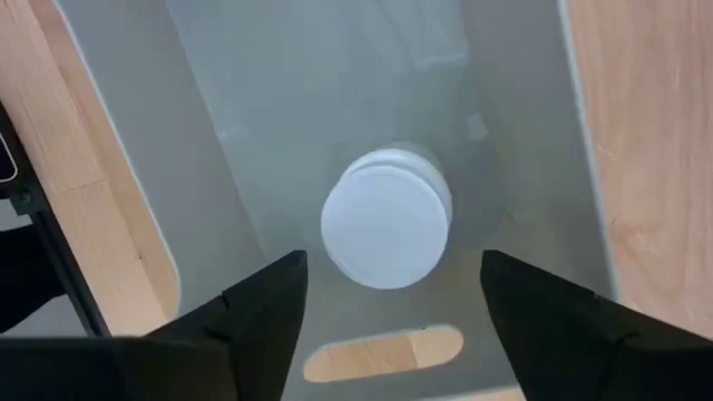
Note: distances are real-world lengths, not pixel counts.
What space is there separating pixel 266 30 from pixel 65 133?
13.1cm

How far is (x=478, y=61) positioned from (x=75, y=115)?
0.210 meters

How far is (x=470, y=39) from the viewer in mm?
153

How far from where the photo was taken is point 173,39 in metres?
0.173

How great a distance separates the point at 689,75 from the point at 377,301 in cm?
16.8

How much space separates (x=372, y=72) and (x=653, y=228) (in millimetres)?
145

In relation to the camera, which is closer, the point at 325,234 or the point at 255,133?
the point at 325,234

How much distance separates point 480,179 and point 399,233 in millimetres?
76

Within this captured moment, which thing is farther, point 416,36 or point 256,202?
point 256,202

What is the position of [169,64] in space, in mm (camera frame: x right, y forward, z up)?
(-91, 173, 67)

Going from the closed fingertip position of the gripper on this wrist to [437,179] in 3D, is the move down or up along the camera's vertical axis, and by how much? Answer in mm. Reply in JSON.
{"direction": "up", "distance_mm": 26}

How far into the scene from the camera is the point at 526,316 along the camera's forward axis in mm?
81

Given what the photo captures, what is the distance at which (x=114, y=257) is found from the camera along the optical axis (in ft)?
0.707

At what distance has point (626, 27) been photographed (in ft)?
0.468

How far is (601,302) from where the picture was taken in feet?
0.229

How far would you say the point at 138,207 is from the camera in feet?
0.667

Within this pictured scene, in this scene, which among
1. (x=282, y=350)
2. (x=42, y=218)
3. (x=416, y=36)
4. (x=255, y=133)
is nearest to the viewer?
(x=282, y=350)

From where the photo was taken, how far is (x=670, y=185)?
0.509 ft

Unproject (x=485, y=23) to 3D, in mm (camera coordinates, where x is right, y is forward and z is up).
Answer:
(53, 151, 75)

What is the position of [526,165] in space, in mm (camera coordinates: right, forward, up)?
(77, 164, 17)

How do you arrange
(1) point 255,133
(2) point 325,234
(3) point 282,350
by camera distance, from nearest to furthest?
(3) point 282,350 < (2) point 325,234 < (1) point 255,133

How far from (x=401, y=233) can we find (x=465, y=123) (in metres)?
0.078

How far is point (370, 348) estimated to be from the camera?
7.99 inches

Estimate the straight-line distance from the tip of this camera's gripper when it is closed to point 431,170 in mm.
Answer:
32

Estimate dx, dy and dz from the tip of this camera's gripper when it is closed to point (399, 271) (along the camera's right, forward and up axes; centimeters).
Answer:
(0.2, 0.5, -0.3)

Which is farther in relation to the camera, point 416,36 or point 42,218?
point 42,218

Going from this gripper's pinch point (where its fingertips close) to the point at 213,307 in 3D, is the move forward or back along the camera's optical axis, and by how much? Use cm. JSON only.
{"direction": "back", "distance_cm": 4.1}
